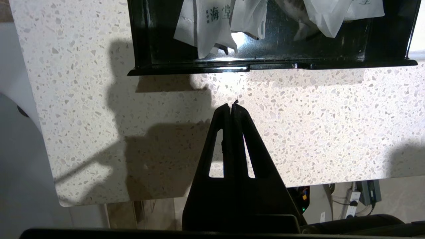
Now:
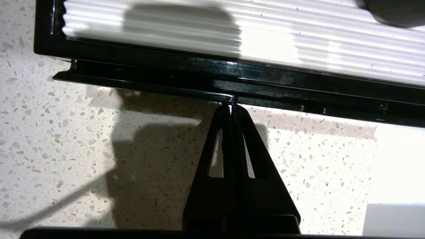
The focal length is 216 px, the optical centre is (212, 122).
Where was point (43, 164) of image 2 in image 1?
out of view
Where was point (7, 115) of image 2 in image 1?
out of view
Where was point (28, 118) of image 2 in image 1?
out of view
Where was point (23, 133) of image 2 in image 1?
out of view
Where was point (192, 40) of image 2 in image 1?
out of view
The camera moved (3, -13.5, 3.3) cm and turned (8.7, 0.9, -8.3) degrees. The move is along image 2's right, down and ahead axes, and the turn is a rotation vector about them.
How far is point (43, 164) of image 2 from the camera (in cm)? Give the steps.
In image 1: out of view, so can't triangulate
Depth by eye ≈ 15.5 cm
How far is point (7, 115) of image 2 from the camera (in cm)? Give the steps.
In image 1: out of view, so can't triangulate
Depth by eye ≈ 15.0 cm
